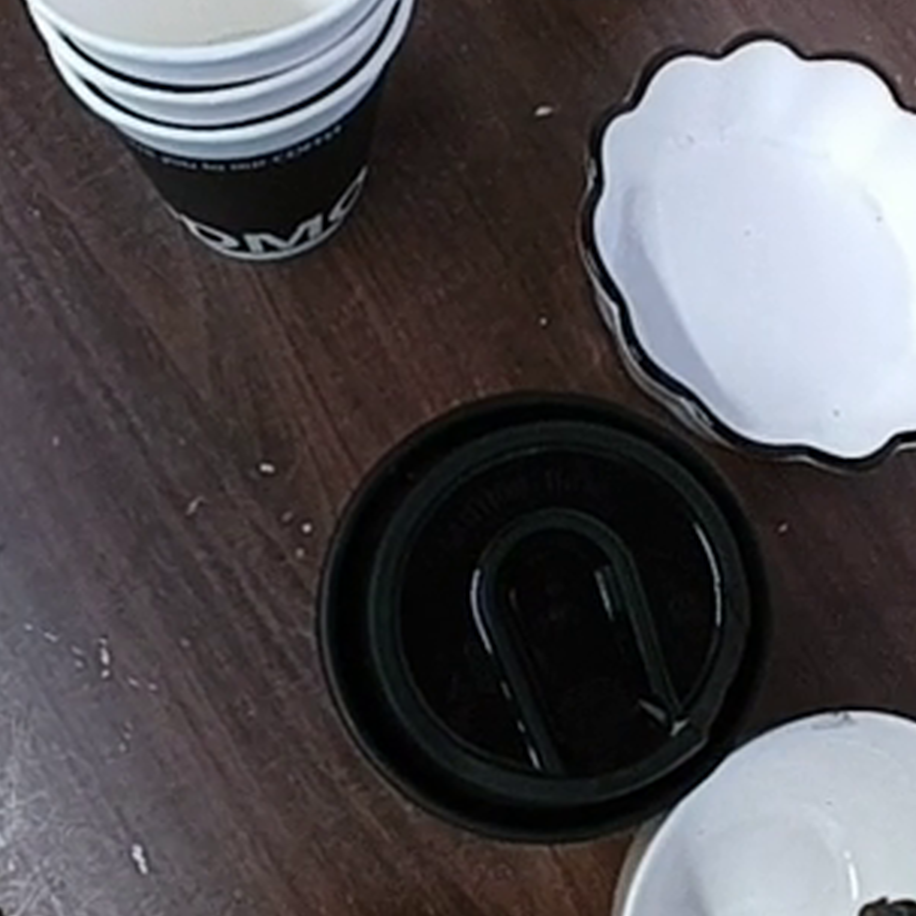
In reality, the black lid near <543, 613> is 8.3 cm wide.
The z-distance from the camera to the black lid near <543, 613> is 18.2 cm.
